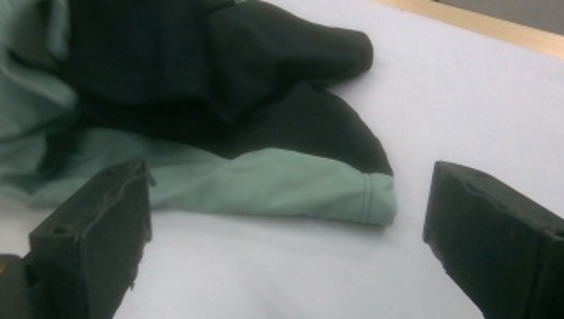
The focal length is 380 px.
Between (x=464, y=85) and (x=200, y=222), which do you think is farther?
(x=464, y=85)

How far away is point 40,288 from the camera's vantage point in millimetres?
59

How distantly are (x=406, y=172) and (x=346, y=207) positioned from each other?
55mm

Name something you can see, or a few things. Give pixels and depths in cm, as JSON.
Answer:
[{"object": "garment", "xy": [190, 78], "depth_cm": 21.2}]

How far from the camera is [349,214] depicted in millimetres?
201

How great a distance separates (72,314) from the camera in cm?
6.3

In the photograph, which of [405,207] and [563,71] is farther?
[563,71]

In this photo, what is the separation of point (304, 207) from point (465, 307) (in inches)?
3.35

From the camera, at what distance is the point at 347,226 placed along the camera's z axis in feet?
0.666

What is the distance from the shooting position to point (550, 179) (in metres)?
0.231

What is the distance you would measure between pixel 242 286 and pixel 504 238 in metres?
0.126

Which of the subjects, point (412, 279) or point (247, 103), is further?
point (247, 103)

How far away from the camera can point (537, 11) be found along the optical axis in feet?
6.438

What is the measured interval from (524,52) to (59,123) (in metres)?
0.367

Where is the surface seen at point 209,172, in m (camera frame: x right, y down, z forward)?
(-0.042, 0.007, 0.212)

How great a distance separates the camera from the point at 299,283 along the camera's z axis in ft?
0.587

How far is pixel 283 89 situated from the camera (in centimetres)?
26.4

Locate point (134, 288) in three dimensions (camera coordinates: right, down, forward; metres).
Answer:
(-0.070, 0.061, 0.173)
